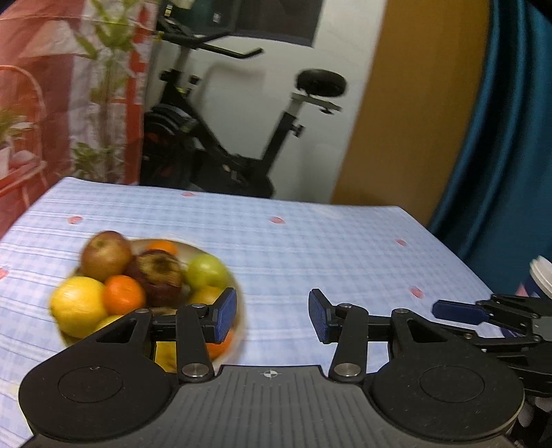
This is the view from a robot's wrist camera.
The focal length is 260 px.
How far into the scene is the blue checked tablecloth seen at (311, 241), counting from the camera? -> 16.8 in
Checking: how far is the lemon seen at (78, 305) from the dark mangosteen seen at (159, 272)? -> 3.1 in
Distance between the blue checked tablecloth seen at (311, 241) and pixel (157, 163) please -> 40.6 in
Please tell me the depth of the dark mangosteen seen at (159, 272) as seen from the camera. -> 8.1 in
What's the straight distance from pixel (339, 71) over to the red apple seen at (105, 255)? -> 50.3 in
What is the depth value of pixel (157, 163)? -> 45.4 in
